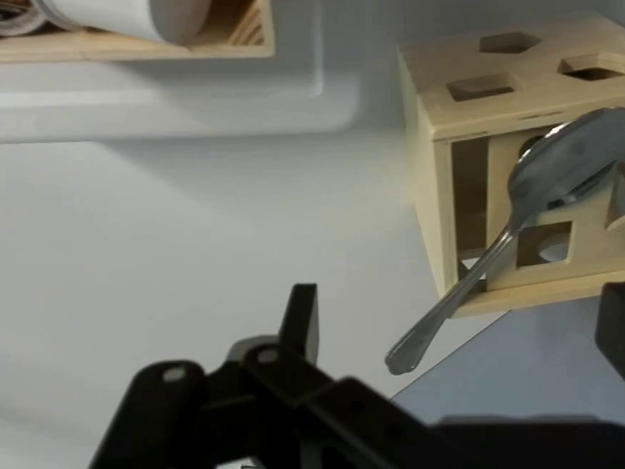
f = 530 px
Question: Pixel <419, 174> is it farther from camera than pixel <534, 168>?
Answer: Yes

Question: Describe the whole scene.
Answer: A light wooden box with shaped holes sits at the right, with a metal spoon resting across it. At the upper left, a white cylindrical object lies in a wooden tray above a white panel. Black gripper parts show along the bottom and right edges, over a pale surface.

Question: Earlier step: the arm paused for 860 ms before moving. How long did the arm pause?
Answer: 860 ms

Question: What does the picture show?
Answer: A metal spoon lies across a wooden box with shaped cutouts on a pale surface, with a black gripper in the foreground.

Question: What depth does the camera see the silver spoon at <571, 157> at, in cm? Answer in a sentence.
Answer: The silver spoon at <571, 157> sits 26.1cm from the camera.

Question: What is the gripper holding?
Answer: Nothing that can be seen.

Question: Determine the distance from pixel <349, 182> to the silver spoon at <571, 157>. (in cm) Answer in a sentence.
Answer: The distance separating pixel <349, 182> and the silver spoon at <571, 157> is roughly 20.0cm.

